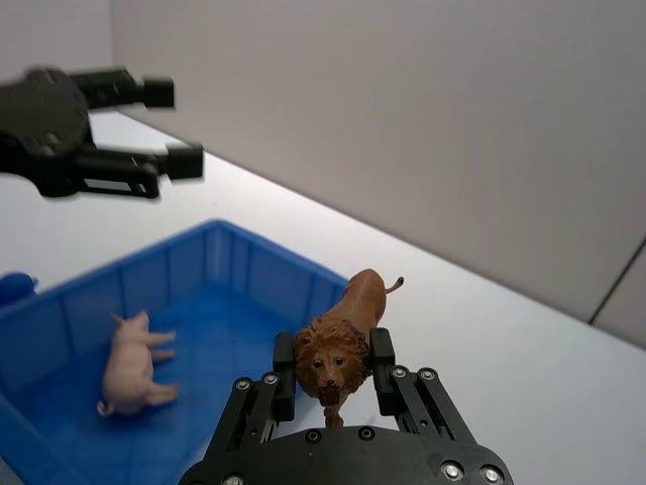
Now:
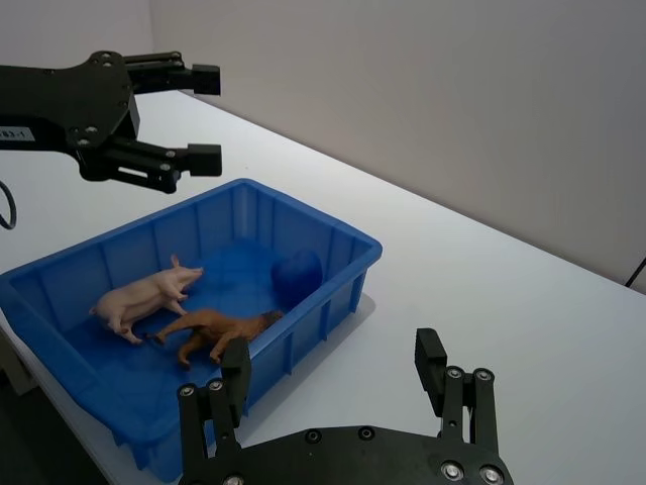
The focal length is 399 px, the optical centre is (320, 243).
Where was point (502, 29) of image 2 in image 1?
[470, 81]
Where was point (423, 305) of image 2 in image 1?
[405, 352]
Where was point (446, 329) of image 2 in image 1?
hidden
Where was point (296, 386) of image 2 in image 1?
hidden
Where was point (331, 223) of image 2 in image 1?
[311, 269]
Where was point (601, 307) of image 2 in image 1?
[574, 349]
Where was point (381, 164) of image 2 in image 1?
[353, 204]
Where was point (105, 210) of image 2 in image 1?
[63, 252]
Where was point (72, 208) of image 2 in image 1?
[25, 250]
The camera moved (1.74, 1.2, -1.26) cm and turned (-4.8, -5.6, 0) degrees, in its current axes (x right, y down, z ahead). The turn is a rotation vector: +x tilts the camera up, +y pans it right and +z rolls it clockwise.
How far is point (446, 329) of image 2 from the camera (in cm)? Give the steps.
Same point in image 1: hidden, so can't triangulate
Estimated depth ≈ 37.6 cm
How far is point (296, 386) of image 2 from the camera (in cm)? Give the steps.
Same point in image 1: hidden, so can't triangulate
Estimated depth ≈ 30.9 cm
